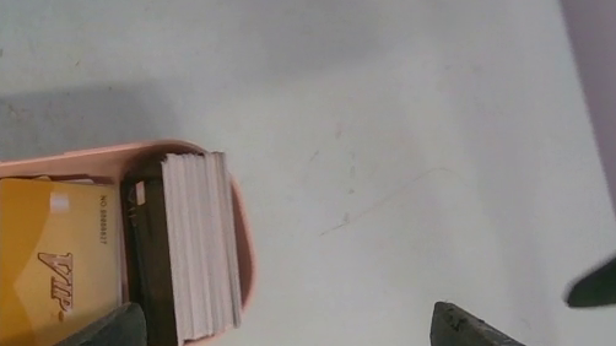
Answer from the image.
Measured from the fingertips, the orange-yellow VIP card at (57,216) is 15.5 centimeters away.
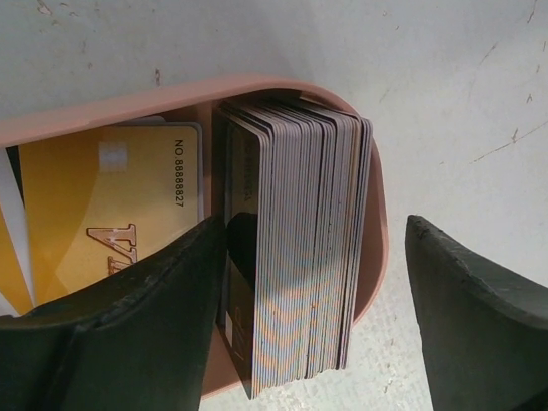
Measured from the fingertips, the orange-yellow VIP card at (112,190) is 6.9 centimeters away.
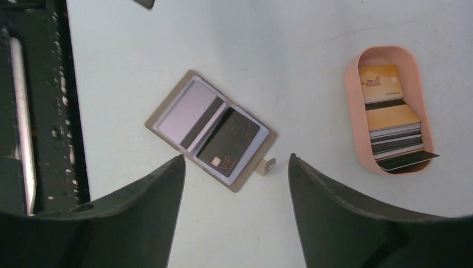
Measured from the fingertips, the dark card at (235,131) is 18.7 centimeters away.
